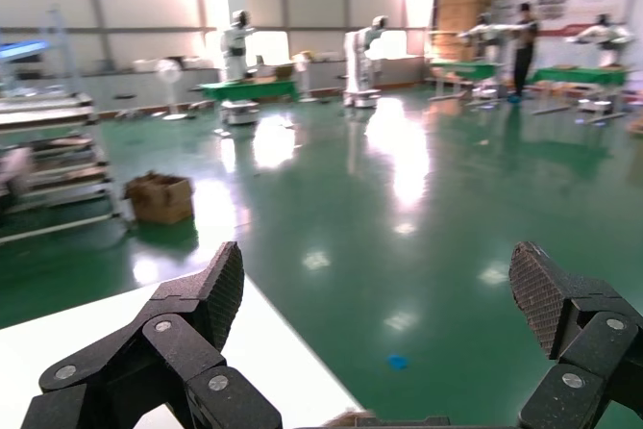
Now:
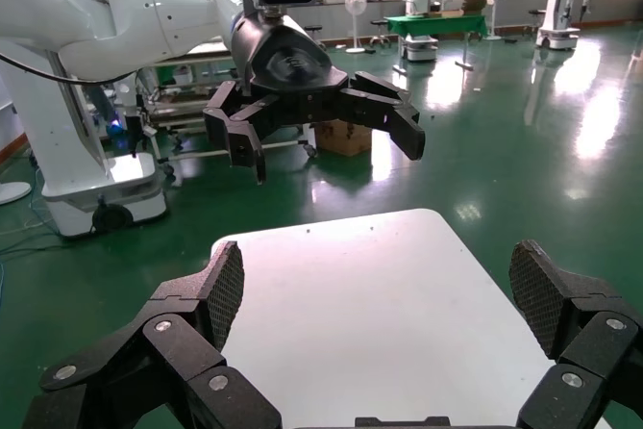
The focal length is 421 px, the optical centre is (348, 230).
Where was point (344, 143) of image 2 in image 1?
[164, 211]
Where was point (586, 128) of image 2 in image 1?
[398, 172]
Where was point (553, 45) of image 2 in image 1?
[359, 104]
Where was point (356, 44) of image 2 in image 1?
[175, 111]
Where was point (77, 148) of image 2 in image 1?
out of view
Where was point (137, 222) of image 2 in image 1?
out of view
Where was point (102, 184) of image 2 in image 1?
out of view
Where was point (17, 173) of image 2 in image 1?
out of view
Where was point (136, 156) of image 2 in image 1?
out of view
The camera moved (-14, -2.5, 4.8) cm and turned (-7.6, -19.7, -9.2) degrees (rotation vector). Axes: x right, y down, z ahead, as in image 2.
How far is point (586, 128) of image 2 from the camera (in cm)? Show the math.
In image 1: (398, 172)
Lens distortion: small
Corrected for the turn = (398, 172) rotated by (7.6, 19.7, 9.2) degrees = (577, 126)
Disparity in x = 577 − 586 = -9 px, too small to triangulate
Estimated depth ≈ 373.3 cm
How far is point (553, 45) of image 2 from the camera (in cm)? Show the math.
In image 1: (359, 104)
Lens distortion: small
Corrected for the turn = (359, 104) rotated by (7.6, 19.7, 9.2) degrees = (544, 43)
Disparity in x = 544 − 553 = -9 px, too small to triangulate
Estimated depth ≈ 721.4 cm
